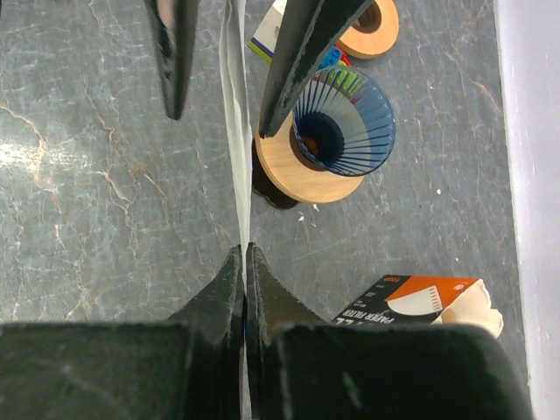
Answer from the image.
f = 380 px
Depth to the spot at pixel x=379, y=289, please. 46.3 cm
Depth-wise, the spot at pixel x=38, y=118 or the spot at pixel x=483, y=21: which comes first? the spot at pixel x=38, y=118
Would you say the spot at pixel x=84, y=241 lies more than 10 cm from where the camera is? yes
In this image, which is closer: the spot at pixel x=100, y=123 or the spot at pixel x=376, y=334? the spot at pixel x=376, y=334
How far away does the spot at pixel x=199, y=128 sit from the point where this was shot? 41.8 cm
